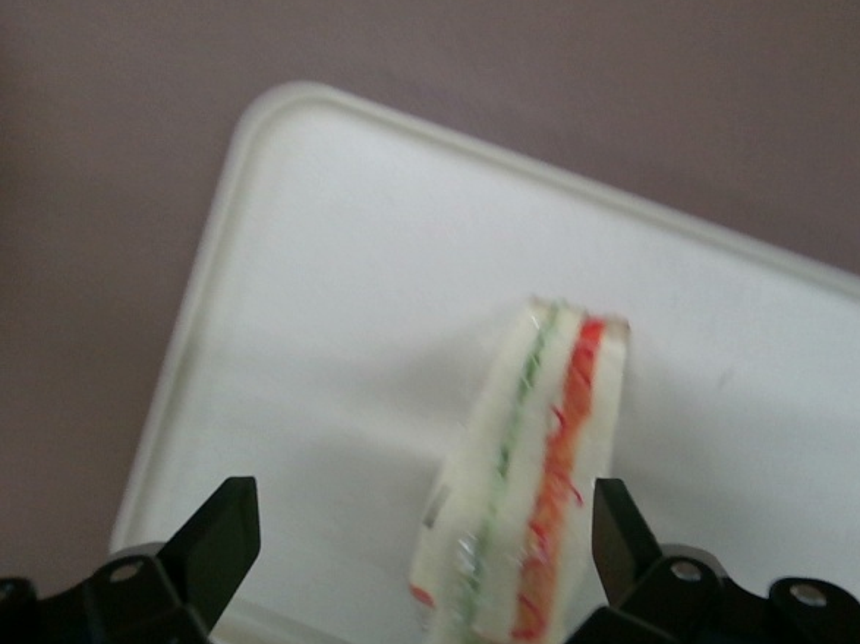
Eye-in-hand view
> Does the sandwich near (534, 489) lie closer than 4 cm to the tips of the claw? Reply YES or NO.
NO
